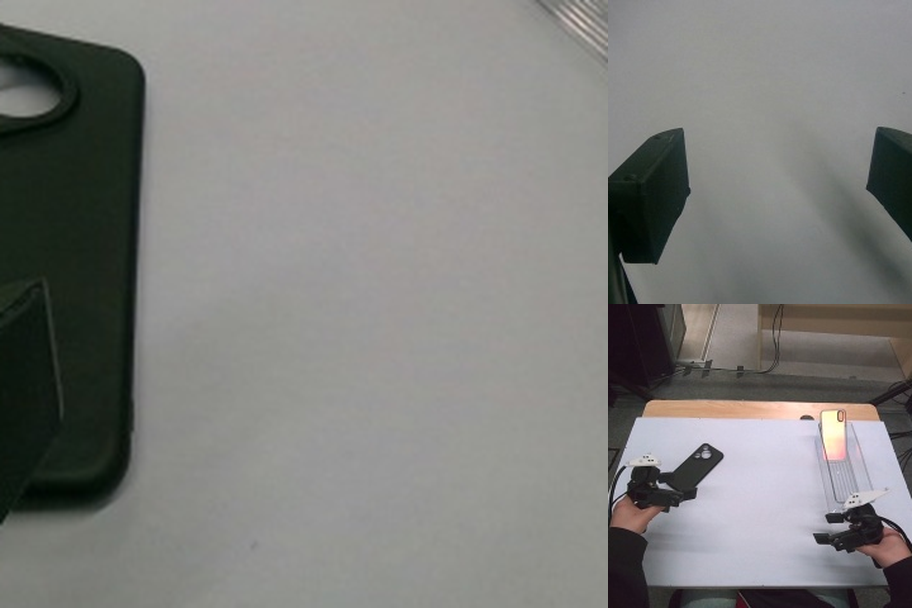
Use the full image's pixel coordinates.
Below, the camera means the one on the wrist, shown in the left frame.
Prompt: Could you check which is nearer to the camera, the spot at pixel column 389, row 586 or the spot at pixel column 597, row 227?
Response: The spot at pixel column 389, row 586

Prompt: Taking depth into account, what's the distance between the spot at pixel column 338, row 586 and the spot at pixel column 212, row 252?
Response: About 11.0 cm

Prompt: If I'm looking through this camera, how far away is the spot at pixel column 338, row 586?
Response: About 16.8 cm

Prompt: Which of the spot at pixel column 132, row 500 or the spot at pixel column 212, row 252 is the shorter distance from the camera?
Response: The spot at pixel column 132, row 500

Prompt: Range to the spot at pixel column 55, row 81?
Response: About 21.2 cm

Prompt: what is distance of the spot at pixel column 107, row 107 to the camera
Response: About 21.2 cm

Prompt: Distance between the spot at pixel column 389, row 586 and the spot at pixel column 107, row 107 please
Response: About 17.7 cm

